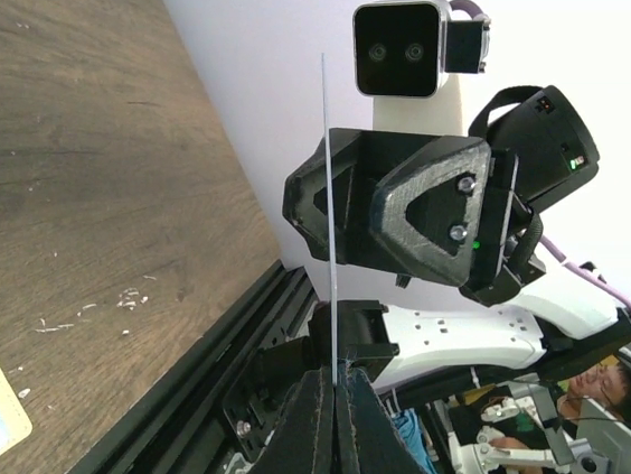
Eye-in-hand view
> Find the depth of pixel (278, 120). Give it in m.
0.739 m
> Find the distance between pixel (93, 396) and the camera. Give it in m.
0.295 m
> depth from camera for pixel (537, 308)
Give it in m.
0.396 m
> Which of the two, pixel (181, 289) or pixel (184, 203), is further from the camera?
Pixel (184, 203)
> Is pixel (114, 159) less than 0.6 m from the camera? Answer yes or no.
Yes
